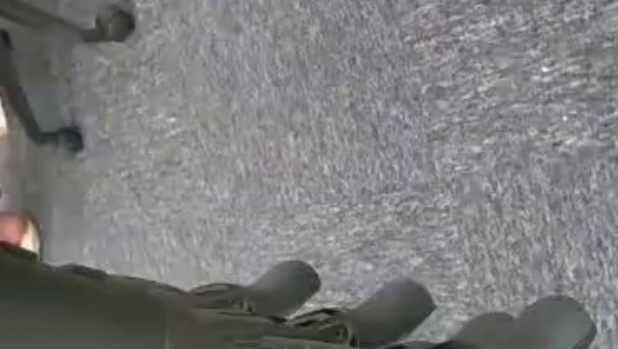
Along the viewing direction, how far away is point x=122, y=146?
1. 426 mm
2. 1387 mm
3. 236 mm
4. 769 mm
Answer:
2
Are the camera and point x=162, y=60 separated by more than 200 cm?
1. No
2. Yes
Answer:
1
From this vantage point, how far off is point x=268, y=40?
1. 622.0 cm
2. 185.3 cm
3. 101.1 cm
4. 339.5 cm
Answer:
3
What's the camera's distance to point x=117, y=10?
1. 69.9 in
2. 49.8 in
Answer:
2
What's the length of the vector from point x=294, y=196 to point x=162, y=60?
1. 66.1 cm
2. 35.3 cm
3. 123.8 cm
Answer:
2
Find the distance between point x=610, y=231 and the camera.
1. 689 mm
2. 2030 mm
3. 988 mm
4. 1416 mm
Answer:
1
